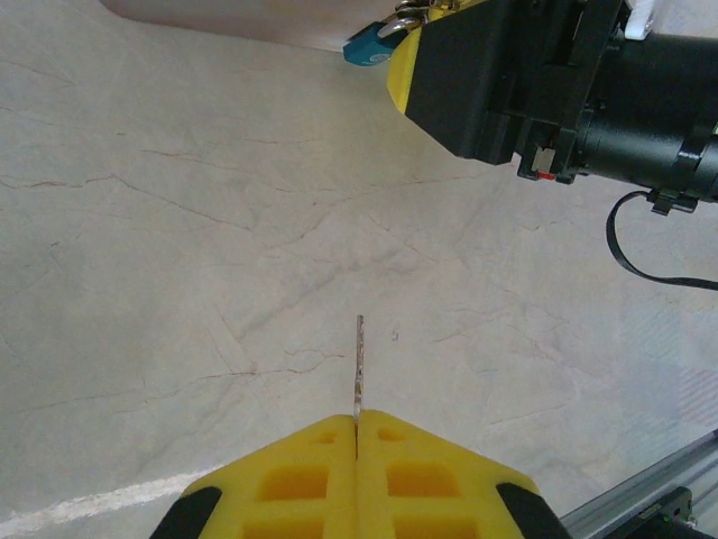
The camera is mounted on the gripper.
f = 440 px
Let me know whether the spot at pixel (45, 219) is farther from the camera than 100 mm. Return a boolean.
true
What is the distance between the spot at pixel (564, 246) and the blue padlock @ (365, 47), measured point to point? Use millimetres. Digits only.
243
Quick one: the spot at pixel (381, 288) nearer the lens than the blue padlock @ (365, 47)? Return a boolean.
false
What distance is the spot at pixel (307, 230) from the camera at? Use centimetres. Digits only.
22.4
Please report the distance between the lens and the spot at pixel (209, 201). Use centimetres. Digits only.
19.5
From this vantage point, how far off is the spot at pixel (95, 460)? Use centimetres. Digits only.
16.9
